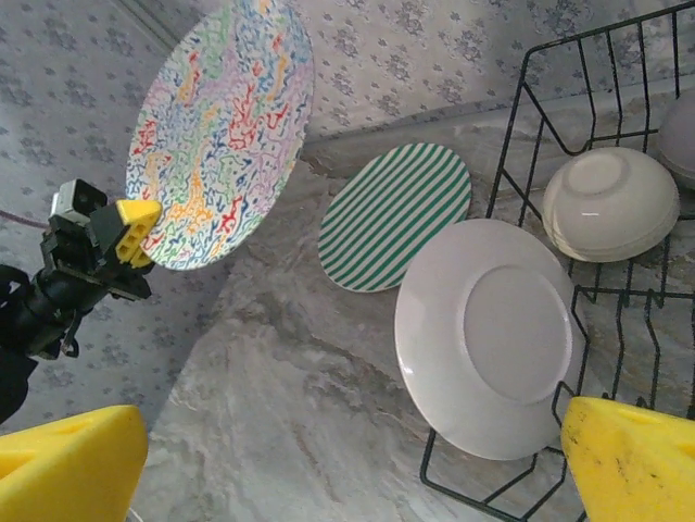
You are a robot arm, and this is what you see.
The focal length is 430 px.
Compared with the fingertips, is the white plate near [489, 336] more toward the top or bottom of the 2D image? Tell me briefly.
The white plate near [489, 336] is closer to the top edge than the fingertips.
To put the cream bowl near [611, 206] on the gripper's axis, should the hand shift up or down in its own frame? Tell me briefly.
You'd move down.
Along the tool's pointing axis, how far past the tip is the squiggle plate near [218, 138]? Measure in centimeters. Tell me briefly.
31.1 cm along the approach axis.
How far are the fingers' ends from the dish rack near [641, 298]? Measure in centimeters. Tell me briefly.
Distance is 39.8 cm.
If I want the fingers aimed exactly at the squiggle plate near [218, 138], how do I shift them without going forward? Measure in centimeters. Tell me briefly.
You'd go 11.3 cm left and 1.1 cm up.
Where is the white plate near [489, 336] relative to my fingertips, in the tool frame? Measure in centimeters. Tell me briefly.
Go 11.0 cm right, 12.3 cm down and 20.6 cm forward.
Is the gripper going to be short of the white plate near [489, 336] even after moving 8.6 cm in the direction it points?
Yes
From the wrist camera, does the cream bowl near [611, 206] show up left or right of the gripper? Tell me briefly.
Right, as far as I can tell.
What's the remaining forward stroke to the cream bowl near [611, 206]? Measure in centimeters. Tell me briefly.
Something like 27.6 cm.
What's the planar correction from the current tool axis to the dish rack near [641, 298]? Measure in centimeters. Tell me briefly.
Go 26.9 cm right and 12.4 cm down.
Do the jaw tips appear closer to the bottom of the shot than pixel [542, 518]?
No.
